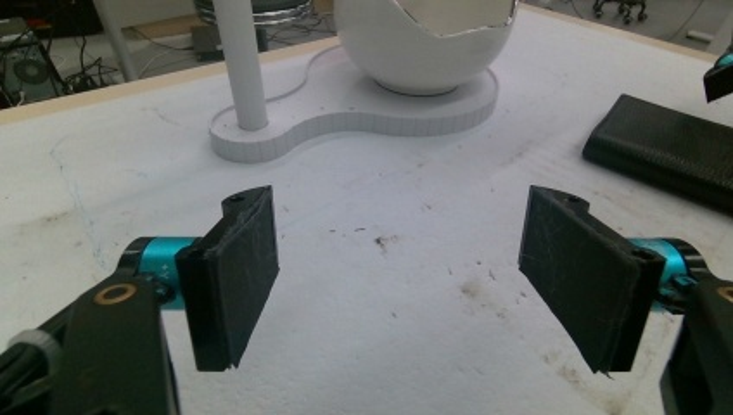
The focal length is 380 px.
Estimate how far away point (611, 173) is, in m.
0.257
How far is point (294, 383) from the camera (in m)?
0.145
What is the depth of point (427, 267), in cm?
19.0
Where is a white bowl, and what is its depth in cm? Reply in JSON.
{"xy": [420, 44], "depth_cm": 24.8}
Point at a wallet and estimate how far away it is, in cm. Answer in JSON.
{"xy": [662, 146], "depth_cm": 25.0}
